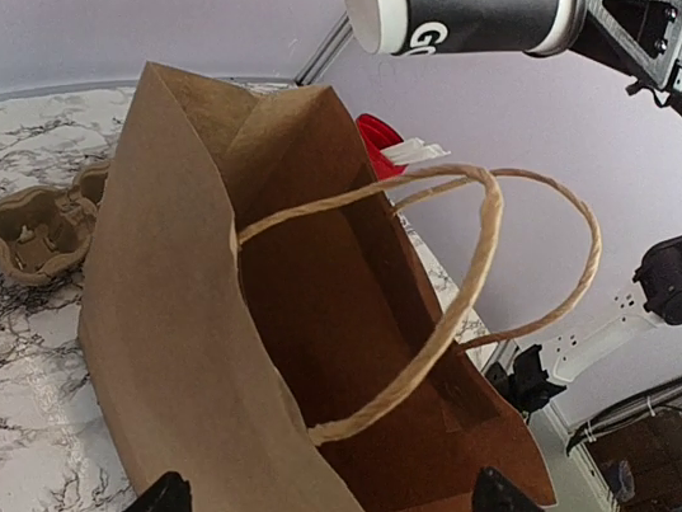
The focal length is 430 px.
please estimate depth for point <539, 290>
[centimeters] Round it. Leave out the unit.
79
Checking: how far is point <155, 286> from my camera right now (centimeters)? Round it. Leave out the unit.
19
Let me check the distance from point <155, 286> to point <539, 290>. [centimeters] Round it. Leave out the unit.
78
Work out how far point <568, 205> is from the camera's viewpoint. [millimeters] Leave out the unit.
718
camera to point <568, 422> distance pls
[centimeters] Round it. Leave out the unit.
82
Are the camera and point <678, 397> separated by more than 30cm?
Yep.
